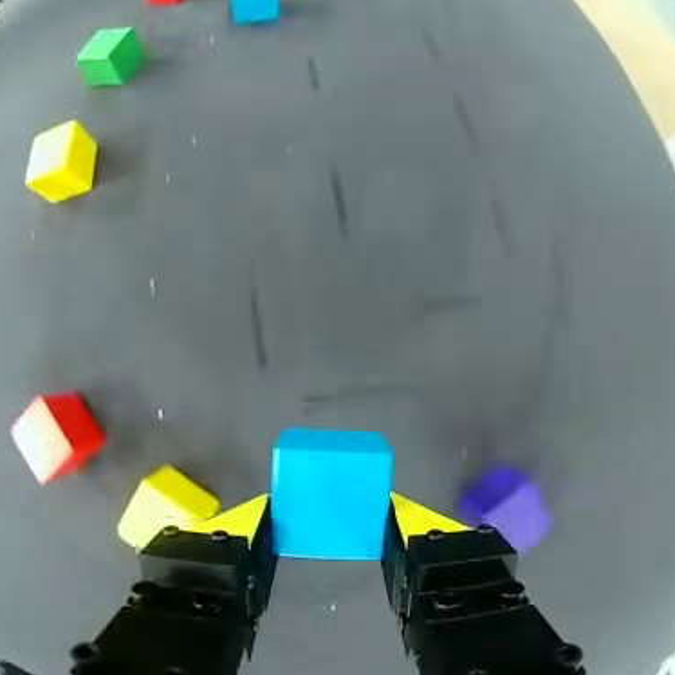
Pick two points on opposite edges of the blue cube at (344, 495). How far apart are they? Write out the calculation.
Physical size ≈ 2.7 cm
Edge pixels: (270, 491), (388, 498)
Size in pixels = √((388 - 270)² + (498 - 491)²) = 118 px
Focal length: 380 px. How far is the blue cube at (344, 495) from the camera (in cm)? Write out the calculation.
Distance from the camera = focal length × physical size / size in pixels = 380 × 2.7 / 118 = 8.7 cm
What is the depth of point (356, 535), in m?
0.085
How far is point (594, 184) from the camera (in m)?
0.185
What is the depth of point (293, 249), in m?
0.169
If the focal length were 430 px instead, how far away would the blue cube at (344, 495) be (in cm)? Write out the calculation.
Distance from the camera = focal length × physical size / size in pixels = 430 × 2.7 / 118 = 9.8 cm
